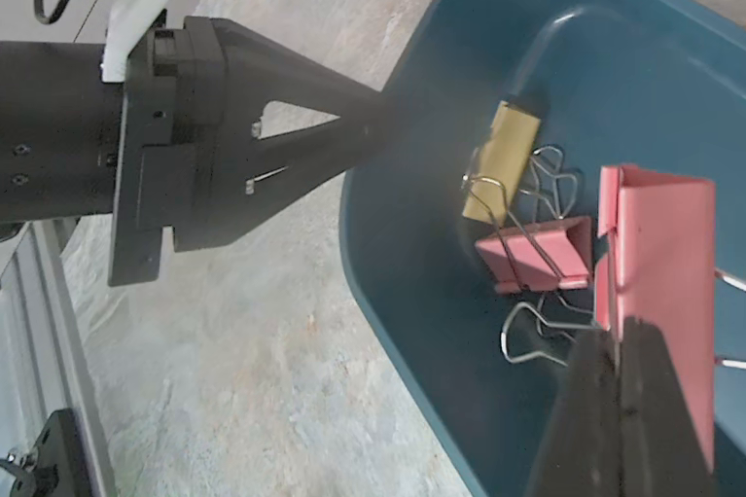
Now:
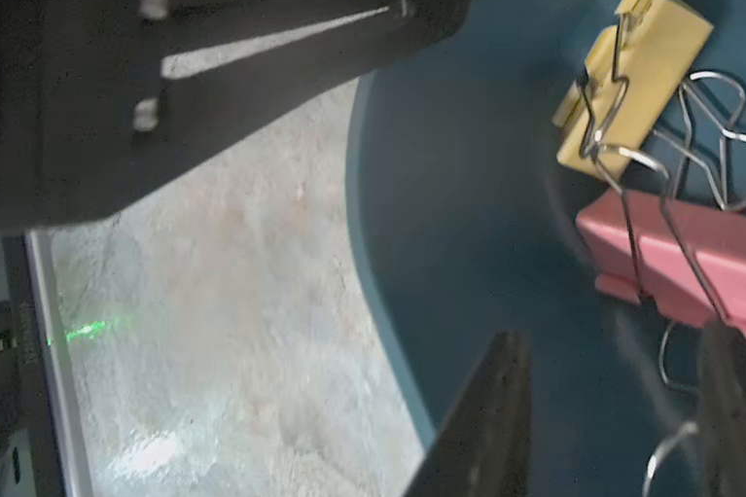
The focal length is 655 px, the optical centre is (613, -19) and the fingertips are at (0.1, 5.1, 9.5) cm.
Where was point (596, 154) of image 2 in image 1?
[485, 208]
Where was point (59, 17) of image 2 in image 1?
[225, 132]
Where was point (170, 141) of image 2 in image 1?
[260, 197]
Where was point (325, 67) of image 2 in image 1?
[329, 164]
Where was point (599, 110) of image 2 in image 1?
[482, 181]
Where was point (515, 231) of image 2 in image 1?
[447, 264]
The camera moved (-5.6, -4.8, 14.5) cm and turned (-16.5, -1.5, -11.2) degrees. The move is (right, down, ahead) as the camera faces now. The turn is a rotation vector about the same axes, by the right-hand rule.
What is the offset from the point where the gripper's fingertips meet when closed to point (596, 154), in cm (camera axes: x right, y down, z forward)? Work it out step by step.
In image 1: (485, 208)
Lens distortion: small, but non-square pixels can throw off triangulation
Depth ≈ 17.6 cm
Right of the camera ≈ -0.5 cm
Down from the camera ≈ 4.3 cm
Offset = (right, down, depth) − fingertips = (-0.5, 4.3, 17.6) − (0.1, 5.1, 9.5) = (-0.6, -0.8, 8.1) cm
Between the fingers? no
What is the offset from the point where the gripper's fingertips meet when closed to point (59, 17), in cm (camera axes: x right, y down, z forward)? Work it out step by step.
In image 1: (225, 132)
Lens distortion: small
Without the rotation = (225, 132) rotated by (16.5, 1.5, 11.2) degrees = (248, -133)
Shift in x = 248 − 59 = 189 px
Pixels from centre = 248 − 613 = -365 px
Depth = (focal length × move right − pixels from centre × move ahead) ÷ shift = (655 × (-5.6) − (-365) × 14.5) ÷ 189 = (-3668 − (-5292.5)) ÷ 189 = 1624.5 ÷ 189 = 8.6 cm
Right of the camera = (x − centre x) × depth ÷ focal length = (59 − 613) × 8.6 ÷ 655 = -7.3 cm
Down from the camera = (y − centre y) × depth ÷ focal length = (17 − (-19)) × 8.6 ÷ 655 = 0.5 cm
Offset = (right, down, depth) − fingertips = (-7.3, 0.5, 8.6) − (0.1, 5.1, 9.5) = (-7.4, -4.6, -0.9) cm
Between the fingers? no
